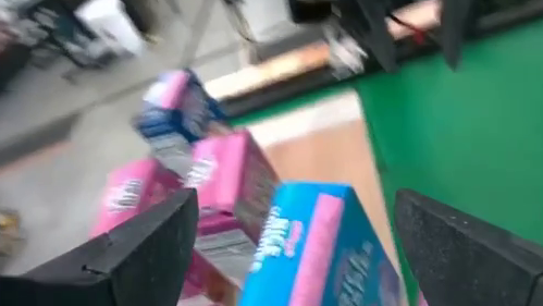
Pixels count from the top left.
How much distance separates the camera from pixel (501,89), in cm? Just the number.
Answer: 49.5
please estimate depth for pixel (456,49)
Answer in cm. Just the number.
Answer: 22.5
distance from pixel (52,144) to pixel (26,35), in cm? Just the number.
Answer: 210.7
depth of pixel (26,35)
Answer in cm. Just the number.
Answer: 430.3
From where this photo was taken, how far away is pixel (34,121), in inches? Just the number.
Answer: 148.5
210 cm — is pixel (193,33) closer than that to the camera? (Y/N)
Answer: N
